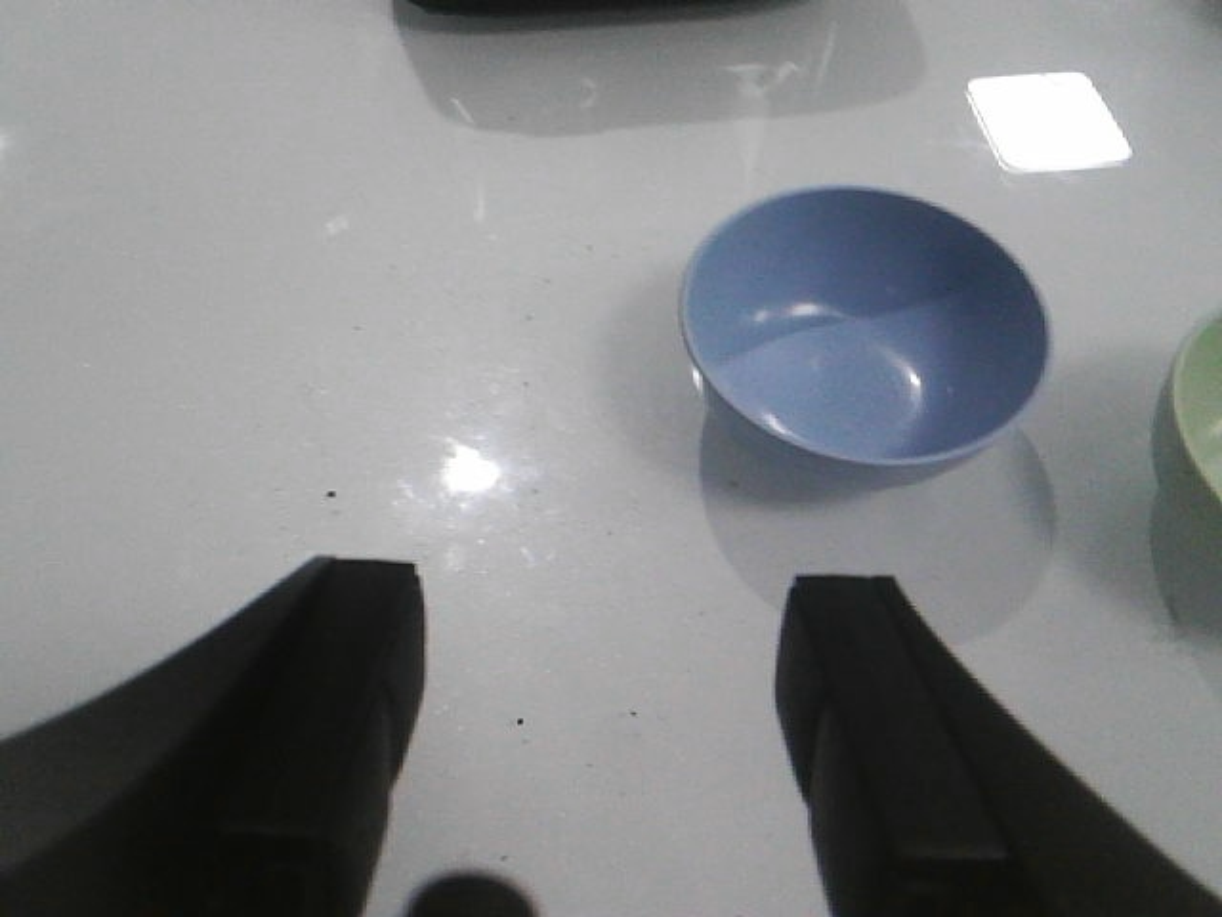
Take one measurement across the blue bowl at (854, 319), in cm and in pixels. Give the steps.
Physical span ≈ 13.1 cm
Opposite edges: (685, 290), (1044, 362)
Apparent span = sqrt((1044 - 685)^2 + (362 - 290)^2) = 366 px
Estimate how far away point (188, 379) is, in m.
0.392
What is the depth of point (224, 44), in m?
0.524
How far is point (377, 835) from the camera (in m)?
0.095
